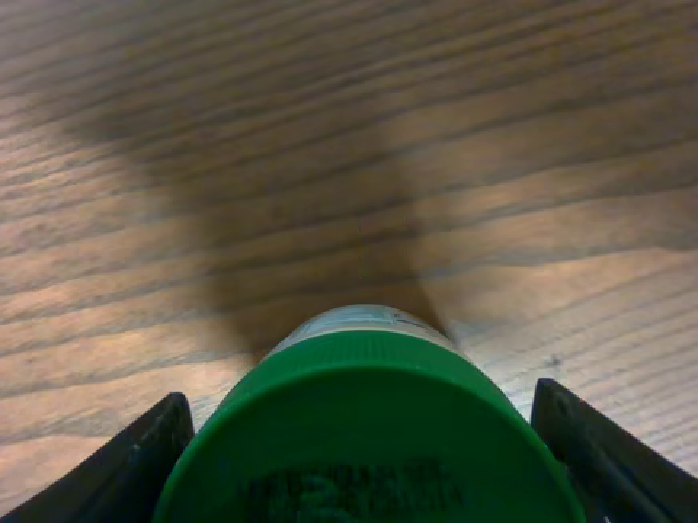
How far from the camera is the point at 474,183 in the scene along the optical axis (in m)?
0.149

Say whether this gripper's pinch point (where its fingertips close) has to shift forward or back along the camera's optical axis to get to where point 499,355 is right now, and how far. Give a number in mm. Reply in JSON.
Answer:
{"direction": "forward", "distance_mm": 53}

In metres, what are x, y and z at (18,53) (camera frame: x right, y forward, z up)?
(-0.108, 0.153, 0.068)

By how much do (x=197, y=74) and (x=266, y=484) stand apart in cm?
13.1

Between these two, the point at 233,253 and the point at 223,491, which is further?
the point at 233,253

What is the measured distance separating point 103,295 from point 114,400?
34 millimetres

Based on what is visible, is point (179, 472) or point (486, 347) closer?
point (179, 472)

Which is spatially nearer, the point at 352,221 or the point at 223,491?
the point at 223,491

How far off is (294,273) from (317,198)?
25mm

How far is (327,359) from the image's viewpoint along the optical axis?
68 millimetres

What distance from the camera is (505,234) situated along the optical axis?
0.486ft

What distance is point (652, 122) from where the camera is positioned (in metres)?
0.147

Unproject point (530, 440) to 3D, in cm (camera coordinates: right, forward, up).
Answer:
(2.6, 6.8, -2.6)

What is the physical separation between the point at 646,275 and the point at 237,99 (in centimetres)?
14.1

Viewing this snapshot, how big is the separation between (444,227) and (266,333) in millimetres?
66

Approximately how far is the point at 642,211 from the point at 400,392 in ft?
0.404

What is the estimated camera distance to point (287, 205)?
151 mm

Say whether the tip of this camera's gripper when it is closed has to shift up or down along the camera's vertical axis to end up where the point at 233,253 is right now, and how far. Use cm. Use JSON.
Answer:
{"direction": "up", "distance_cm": 3.7}

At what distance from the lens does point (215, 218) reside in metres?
0.151

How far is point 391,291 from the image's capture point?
150 millimetres

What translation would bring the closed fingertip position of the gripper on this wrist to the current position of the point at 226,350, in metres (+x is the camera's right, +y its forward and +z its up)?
(-0.040, 0.056, 0.006)

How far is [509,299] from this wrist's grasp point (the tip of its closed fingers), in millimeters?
76

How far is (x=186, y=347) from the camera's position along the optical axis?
151mm

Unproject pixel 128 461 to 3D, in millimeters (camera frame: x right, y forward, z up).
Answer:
(-31, 67, -28)

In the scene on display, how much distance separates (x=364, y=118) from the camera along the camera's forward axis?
0.492ft
